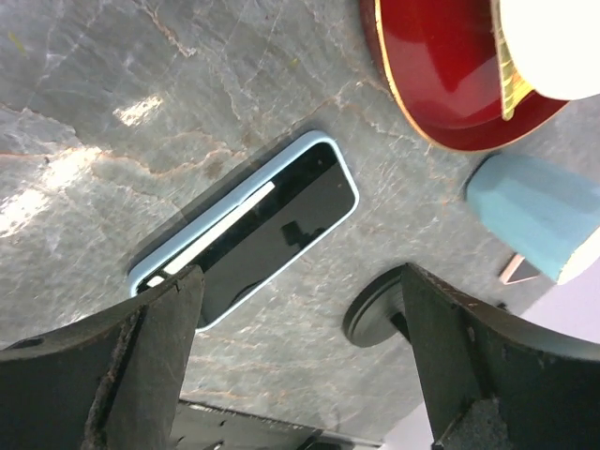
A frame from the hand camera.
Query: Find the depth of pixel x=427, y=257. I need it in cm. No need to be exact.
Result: about 40 centimeters
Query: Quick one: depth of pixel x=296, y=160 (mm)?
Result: about 218 millimeters
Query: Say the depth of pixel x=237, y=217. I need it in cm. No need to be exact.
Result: about 22 centimeters
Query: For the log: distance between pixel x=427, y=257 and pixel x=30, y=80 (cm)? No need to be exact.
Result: about 37 centimeters
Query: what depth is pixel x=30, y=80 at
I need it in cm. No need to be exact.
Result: about 14 centimeters
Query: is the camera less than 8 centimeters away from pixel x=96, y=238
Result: no
